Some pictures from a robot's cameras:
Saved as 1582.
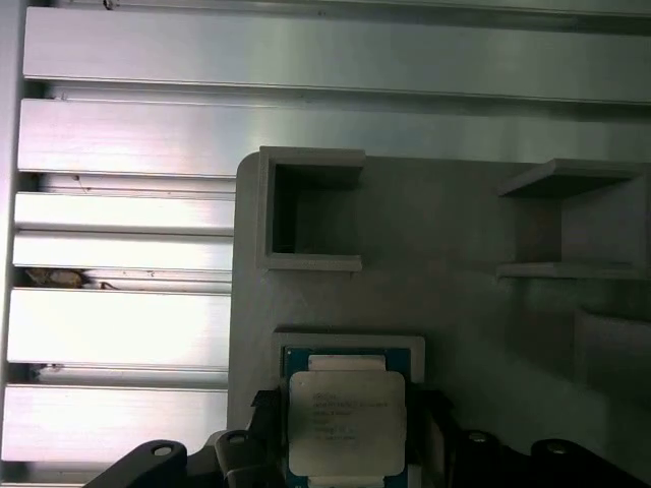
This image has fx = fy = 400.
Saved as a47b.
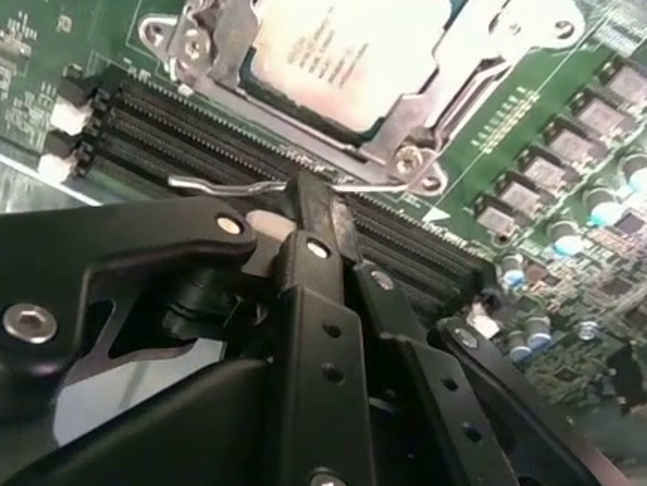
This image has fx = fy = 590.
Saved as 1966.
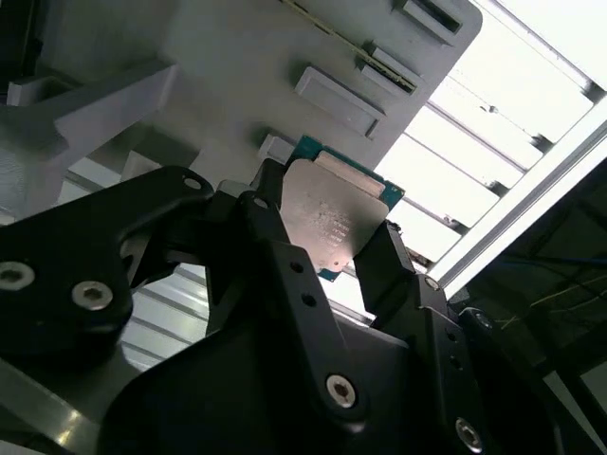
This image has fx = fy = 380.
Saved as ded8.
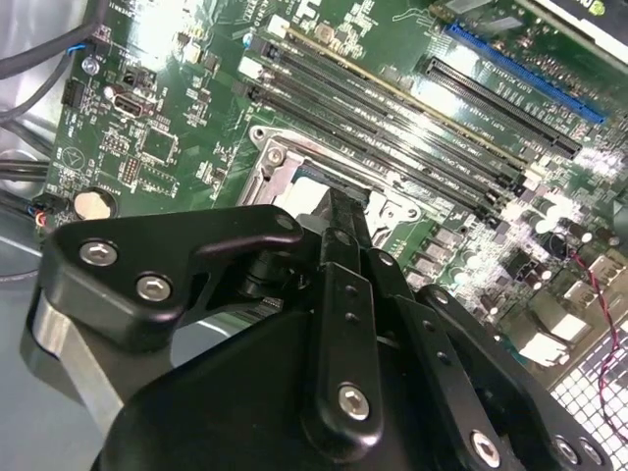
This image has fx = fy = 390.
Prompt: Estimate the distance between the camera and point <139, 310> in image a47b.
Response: Roughly 4.1 inches.

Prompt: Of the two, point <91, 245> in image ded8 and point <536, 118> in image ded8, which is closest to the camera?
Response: Point <91, 245> in image ded8.

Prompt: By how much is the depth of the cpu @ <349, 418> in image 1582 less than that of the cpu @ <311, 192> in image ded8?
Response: 2.5 inches.

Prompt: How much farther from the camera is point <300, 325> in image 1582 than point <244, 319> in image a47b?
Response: 1.9 inches.

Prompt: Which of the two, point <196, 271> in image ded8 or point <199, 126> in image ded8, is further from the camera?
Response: Point <199, 126> in image ded8.

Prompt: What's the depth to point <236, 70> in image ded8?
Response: Roughly 7.6 inches.

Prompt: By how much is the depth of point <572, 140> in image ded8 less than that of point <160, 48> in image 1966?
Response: 1.2 inches.

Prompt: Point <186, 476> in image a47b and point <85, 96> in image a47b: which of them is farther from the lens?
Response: Point <85, 96> in image a47b.

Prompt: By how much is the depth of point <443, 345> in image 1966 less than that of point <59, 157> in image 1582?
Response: 3.2 inches.

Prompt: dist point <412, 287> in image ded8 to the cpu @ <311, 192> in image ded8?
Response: Roughly 3.4 inches.

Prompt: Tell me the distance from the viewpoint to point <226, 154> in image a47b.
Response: Roughly 7.5 inches.

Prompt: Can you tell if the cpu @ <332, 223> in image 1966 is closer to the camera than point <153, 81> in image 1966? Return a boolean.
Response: True

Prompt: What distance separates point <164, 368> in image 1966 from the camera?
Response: Roughly 2.4 inches.

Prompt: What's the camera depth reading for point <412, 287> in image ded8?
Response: Roughly 9.3 inches.

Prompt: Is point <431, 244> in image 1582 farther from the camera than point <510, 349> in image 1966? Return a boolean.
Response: True

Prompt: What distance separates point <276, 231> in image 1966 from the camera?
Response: Roughly 3.9 inches.

